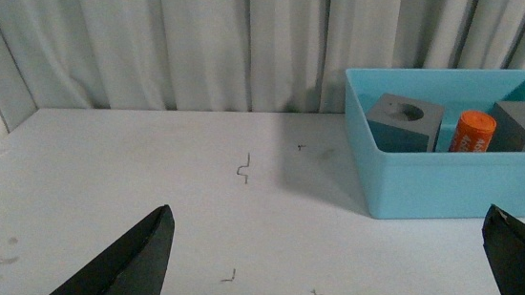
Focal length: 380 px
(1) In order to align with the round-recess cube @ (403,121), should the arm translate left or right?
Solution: Right!
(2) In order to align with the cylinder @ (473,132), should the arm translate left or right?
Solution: Right!
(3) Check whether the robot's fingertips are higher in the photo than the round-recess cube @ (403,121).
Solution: No.
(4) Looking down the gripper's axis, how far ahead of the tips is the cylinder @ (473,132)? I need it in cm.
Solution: About 32.0 centimetres.
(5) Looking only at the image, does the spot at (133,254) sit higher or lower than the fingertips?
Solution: The spot at (133,254) is lower in the image.
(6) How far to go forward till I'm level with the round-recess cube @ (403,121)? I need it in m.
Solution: Estimated 0.358 metres.
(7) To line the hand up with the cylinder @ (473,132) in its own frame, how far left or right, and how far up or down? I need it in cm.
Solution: The in-plane displacement from the gripper axis to the cylinder @ (473,132) amounts to 22.0 centimetres right and 16.4 centimetres down.
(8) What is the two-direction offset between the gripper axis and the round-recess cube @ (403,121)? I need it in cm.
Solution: The gripper should go 14.5 centimetres right and 17.0 centimetres down.
